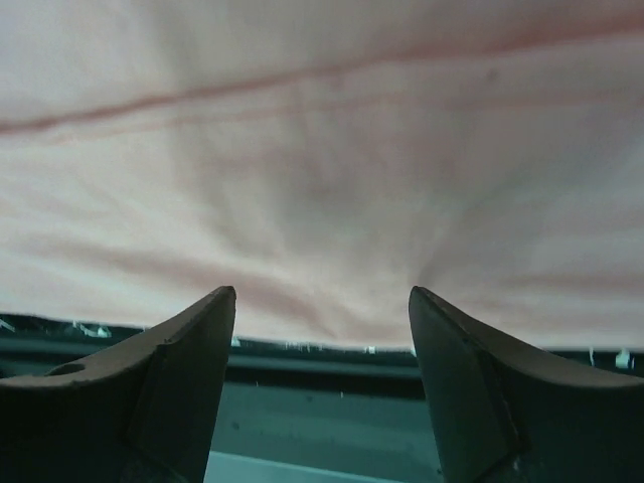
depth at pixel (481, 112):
11.2 cm.
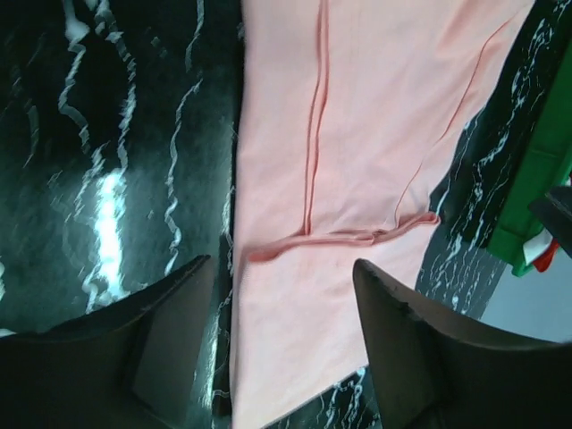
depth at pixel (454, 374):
6.1 cm.
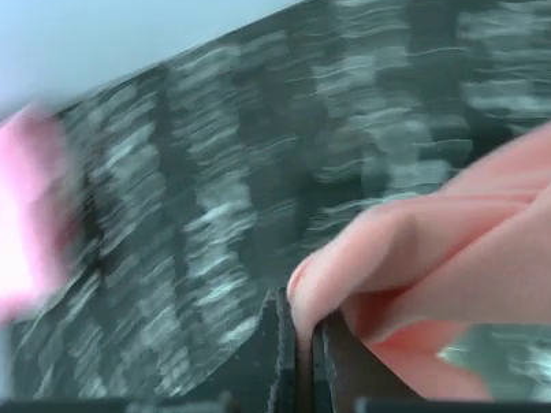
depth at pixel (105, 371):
70.5 cm.
